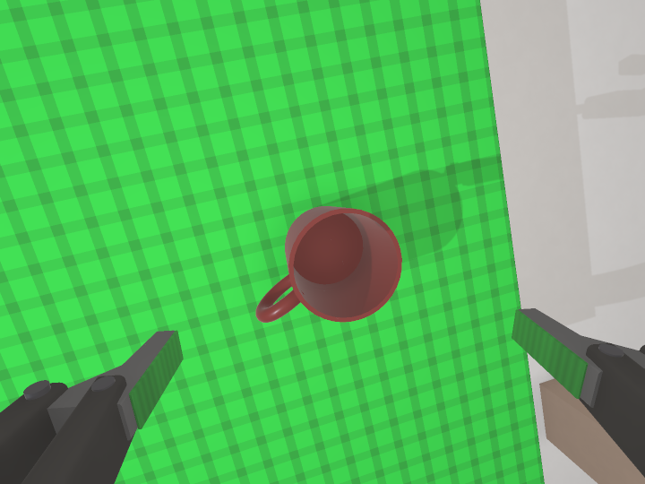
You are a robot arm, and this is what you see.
### ok so the mug at 336,266 and the surface at 565,4, which one is further away from the camera in this shot
The surface at 565,4.

### depth of the surface at 30,251
~9.7 inches.

### Distance from the mug at 336,266 to the surface at 0,268?
~10.5 inches.

### What's the camera depth reading for the surface at 0,268?
~9.6 inches.

### distance from camera to the surface at 446,38?
~10.7 inches.

### distance from camera to the surface at 554,9?
~43.6 inches.

